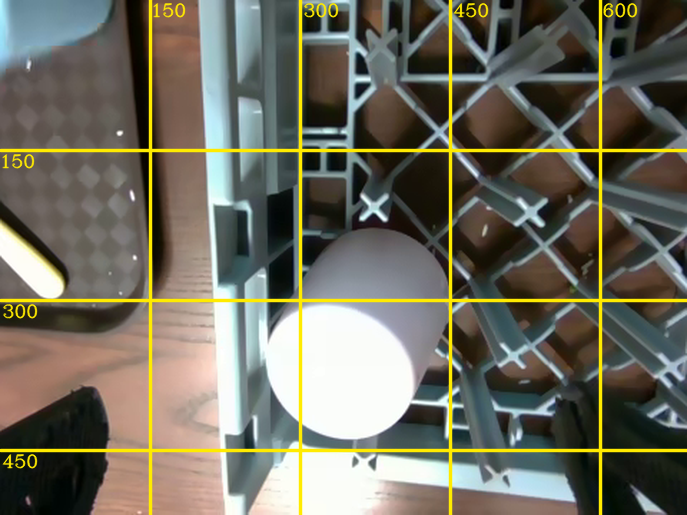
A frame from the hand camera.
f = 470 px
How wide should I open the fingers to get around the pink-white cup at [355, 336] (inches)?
2.3 inches
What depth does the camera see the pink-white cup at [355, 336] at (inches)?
6.5 inches
